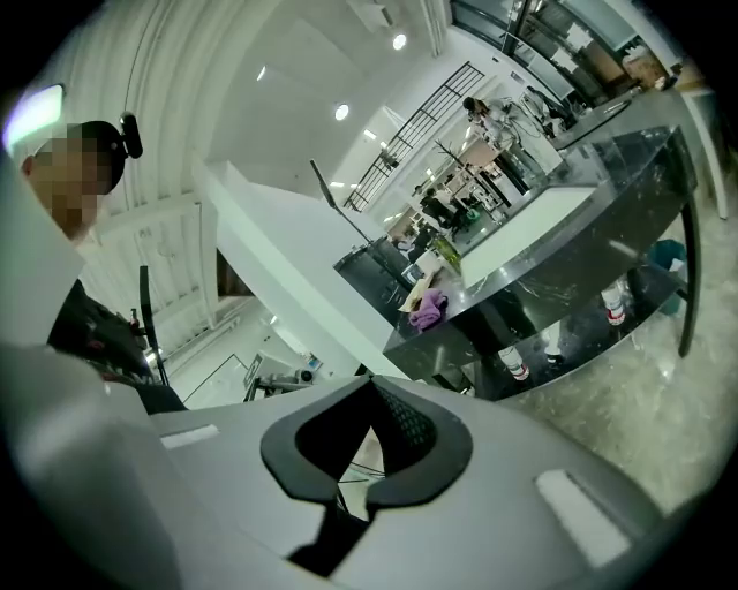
Q1. Distance from camera to the point at (452, 224) minus distance to the point at (270, 361): what is it?
A1. 3.22 meters

Q2. Determine whether the cloth located at (428, 307) is positioned farther from the camera than the point at (223, 299).
A2. No

Q3. farther from camera: the point at (317, 157) or the point at (399, 259)?
A3. The point at (317, 157)

Q4. Which is farther away in this picture, the point at (379, 343) or the point at (319, 138)?
A4. The point at (319, 138)

